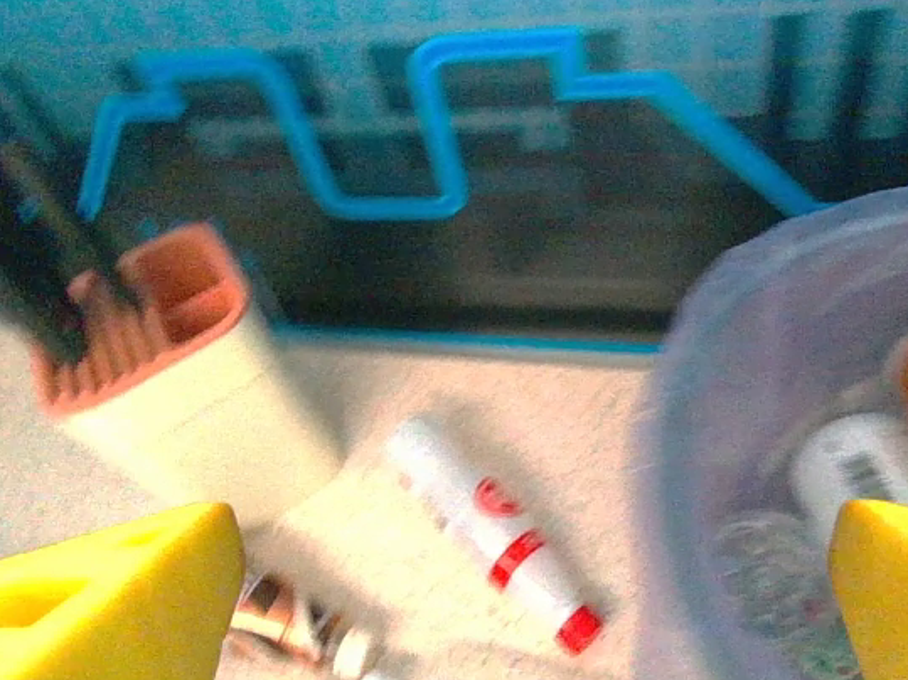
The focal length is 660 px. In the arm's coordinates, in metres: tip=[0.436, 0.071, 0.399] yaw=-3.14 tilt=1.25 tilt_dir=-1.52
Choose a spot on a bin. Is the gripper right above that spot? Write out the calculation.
Bin: pixel (708, 386)
Going straight down, the gripper lands: below the picture
Gap right in the picture: about 0.051 m
Gap up in the picture: about 0.107 m
Picture right, in the arm's axes = (cos(yaw), sin(yaw)) = (cos(-3.14), sin(-3.14)) = (-1.000, -0.002)
Picture up, in the arm's axes = (-sin(yaw), cos(yaw)) = (0.002, -1.000)
Move = gap right * picture right + gap up * picture up = 0.051 * (-1.000, -0.002) + 0.107 * (0.002, -1.000) = (-0.051, -0.107) m
Target = tip + move = (0.436, 0.071) + (-0.051, -0.107) = (0.385, -0.036) m
Distance to move = sqrt((-0.051)^2 + (-0.107)^2) = 0.119 m
Lined up (within 0.02 m)? 0.119 >= 0.02, so no
